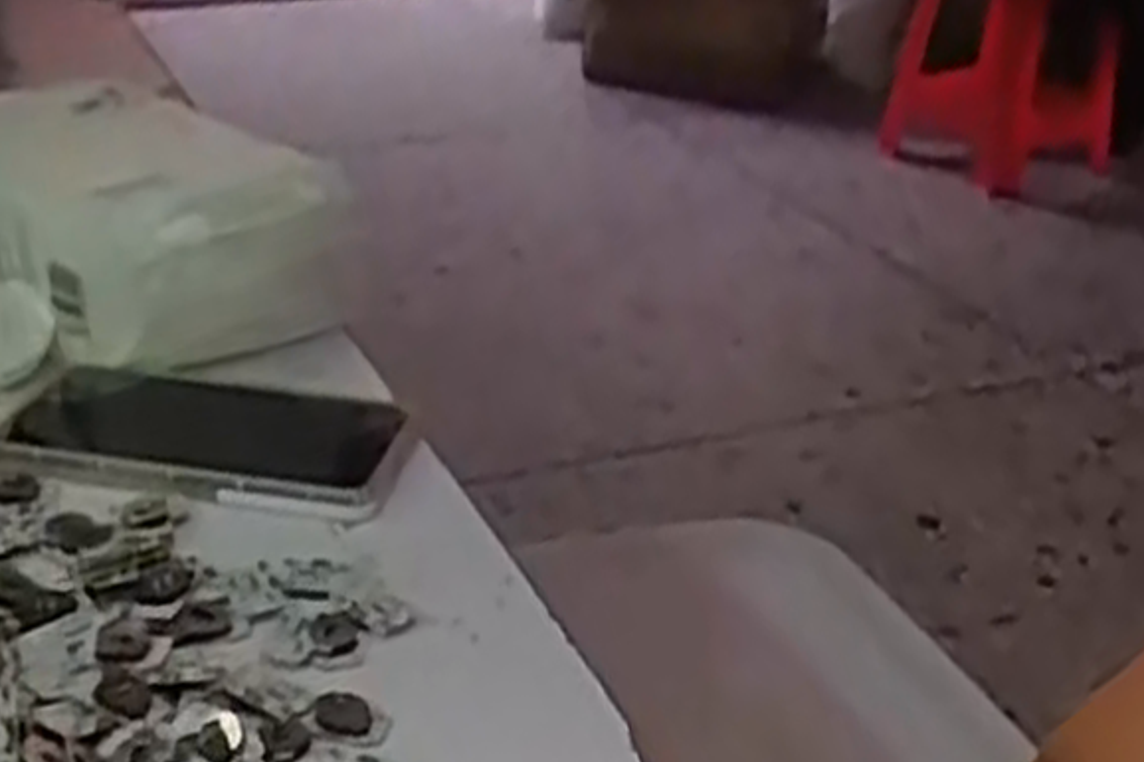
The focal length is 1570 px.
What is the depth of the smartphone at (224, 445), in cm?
64.9
